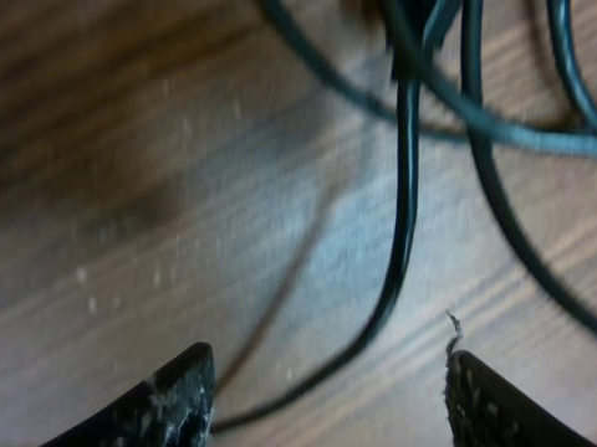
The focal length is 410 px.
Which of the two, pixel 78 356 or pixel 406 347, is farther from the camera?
pixel 406 347

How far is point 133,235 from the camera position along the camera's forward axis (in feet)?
0.377

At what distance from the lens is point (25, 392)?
0.138 meters

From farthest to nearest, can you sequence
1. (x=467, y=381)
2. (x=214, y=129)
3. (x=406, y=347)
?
(x=406, y=347) → (x=214, y=129) → (x=467, y=381)

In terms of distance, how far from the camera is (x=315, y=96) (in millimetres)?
102

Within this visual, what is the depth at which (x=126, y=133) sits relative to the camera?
0.100 metres

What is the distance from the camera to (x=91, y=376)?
140mm

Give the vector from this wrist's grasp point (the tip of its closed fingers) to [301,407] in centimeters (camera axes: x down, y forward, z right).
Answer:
(4.2, 7.2, -0.7)

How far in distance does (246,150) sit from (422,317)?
0.304ft

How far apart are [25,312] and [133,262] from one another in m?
0.035

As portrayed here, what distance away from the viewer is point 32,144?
99mm

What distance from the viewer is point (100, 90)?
0.095 metres

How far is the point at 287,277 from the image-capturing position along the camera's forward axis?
130 millimetres

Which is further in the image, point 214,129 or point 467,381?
point 214,129

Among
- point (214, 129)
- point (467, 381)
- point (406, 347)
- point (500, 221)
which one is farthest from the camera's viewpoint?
point (406, 347)

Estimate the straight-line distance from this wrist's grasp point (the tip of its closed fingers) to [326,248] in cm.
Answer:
4.1

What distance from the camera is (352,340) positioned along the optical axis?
0.494ft

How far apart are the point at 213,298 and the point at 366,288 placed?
2.00 inches

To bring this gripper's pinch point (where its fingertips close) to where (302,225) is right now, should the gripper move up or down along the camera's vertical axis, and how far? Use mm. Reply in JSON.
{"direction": "up", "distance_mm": 34}

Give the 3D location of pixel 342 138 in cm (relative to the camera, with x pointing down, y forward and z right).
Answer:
(-2.3, 10.8, 1.2)

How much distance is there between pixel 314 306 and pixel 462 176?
0.065m

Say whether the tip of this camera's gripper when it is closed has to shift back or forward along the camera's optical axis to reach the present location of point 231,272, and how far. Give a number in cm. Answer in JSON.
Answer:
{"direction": "forward", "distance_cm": 3.1}

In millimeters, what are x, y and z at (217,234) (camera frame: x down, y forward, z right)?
(3, 118, -23)

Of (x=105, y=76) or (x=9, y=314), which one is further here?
(x=9, y=314)

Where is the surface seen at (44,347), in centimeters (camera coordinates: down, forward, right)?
(3.8, 13.0, -7.7)

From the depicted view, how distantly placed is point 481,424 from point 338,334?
7.8 cm
